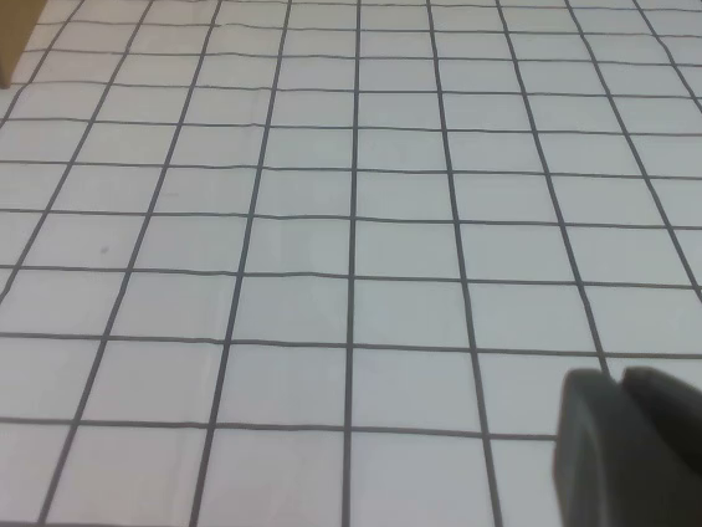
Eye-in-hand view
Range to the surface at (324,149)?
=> 0.391 meters
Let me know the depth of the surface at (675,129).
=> 0.409 meters
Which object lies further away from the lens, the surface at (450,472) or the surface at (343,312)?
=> The surface at (343,312)
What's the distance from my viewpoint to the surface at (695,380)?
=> 0.281 meters
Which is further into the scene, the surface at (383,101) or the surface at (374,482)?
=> The surface at (383,101)
